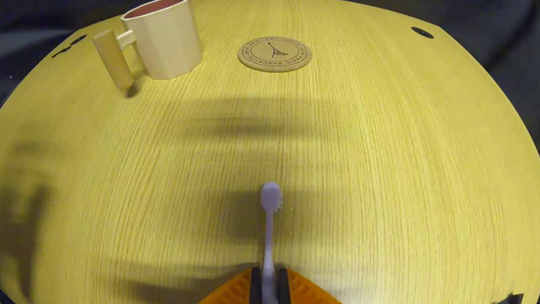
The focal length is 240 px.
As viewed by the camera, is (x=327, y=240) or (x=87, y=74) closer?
(x=327, y=240)

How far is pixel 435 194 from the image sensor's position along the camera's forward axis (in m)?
0.163

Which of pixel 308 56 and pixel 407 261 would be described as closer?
pixel 407 261

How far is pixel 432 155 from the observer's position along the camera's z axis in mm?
186

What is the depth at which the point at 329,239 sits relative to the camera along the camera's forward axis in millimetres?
143

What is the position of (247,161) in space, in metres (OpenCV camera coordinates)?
(-0.017, 0.008, 0.177)

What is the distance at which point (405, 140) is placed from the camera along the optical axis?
194mm

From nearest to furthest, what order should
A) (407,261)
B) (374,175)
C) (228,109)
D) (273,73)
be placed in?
(407,261)
(374,175)
(228,109)
(273,73)

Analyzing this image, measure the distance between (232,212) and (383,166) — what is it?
127 mm

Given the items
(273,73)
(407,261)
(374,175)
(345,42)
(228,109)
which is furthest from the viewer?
(345,42)

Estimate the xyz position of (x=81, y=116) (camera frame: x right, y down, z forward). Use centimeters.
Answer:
(-22.5, -5.7, 21.1)

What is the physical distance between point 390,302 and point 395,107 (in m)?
0.207

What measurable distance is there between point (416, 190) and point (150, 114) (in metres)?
0.255

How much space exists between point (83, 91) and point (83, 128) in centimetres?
9.7

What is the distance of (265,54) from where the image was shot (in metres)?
0.260

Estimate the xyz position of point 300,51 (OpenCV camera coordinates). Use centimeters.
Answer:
(3.8, -14.2, 26.5)

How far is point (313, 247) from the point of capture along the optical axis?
0.141m

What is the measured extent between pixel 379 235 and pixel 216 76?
0.229m

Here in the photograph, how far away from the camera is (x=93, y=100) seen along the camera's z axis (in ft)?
0.741

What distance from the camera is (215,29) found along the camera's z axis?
310 millimetres

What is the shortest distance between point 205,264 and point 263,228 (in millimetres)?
48

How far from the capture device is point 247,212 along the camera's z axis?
15.4cm
